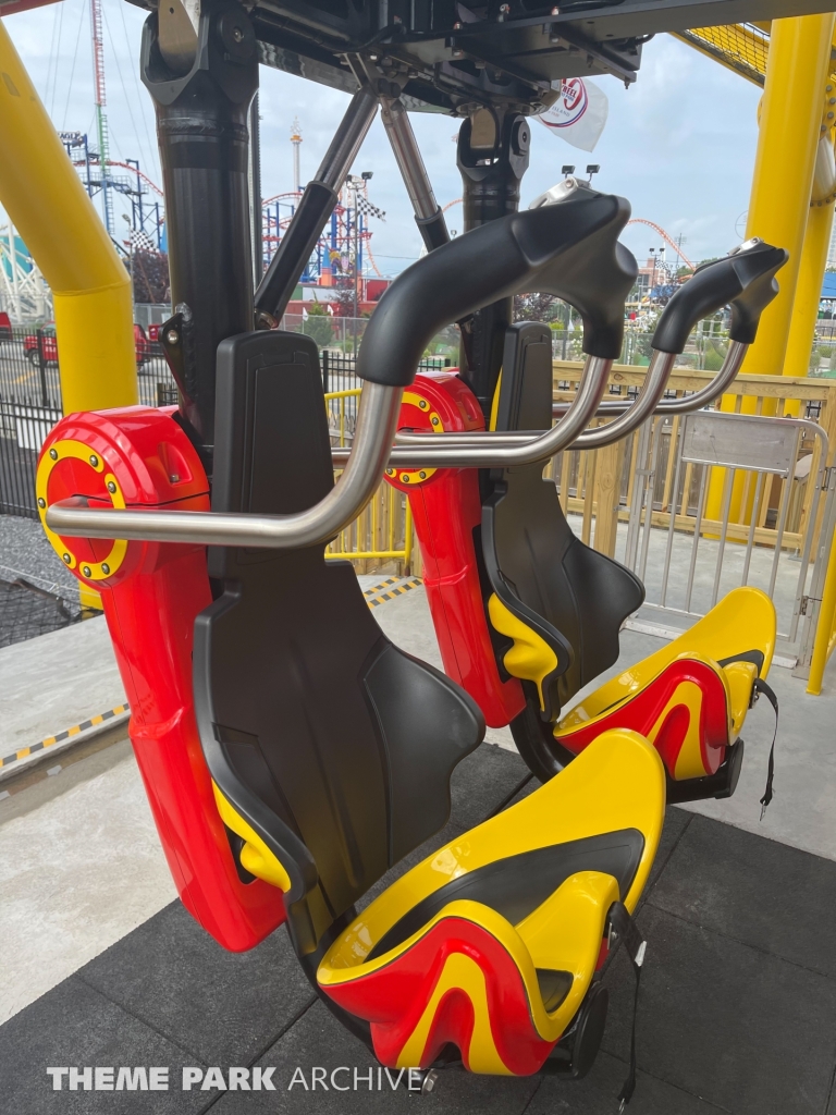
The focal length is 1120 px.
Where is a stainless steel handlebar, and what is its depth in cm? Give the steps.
Position in the image: (258, 524)
Opposite edges: (50, 527), (384, 464)
Size in pixels = sqrt((384 - 50)**2 + (527 - 464)**2) = 340 px
True size ~ 42.6 cm
Depth = focal length * true size / size in pixels = 1120 * 42.6 / 340 = 140.3 cm
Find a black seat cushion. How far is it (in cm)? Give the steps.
Position in the image: (310, 663)
Opposite edges: (243, 338), (359, 895)
Size in pixels = sqrt((359 - 243)**2 + (895 - 338)**2) = 569 px
True size ~ 90.1 cm
Depth = focal length * true size / size in pixels = 1120 * 90.1 / 569 = 177.3 cm
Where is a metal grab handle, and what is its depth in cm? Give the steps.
Position in the image: (666, 343)
Opposite edges: (426, 464), (784, 264)
Size in pixels = sqrt((784 - 426)**2 + (464 - 264)**2) = 410 px
True size ~ 70.1 cm
Depth = focal length * true size / size in pixels = 1120 * 70.1 / 410 = 191.5 cm
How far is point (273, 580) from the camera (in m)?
1.755
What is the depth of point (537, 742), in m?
2.519
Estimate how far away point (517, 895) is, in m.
1.847
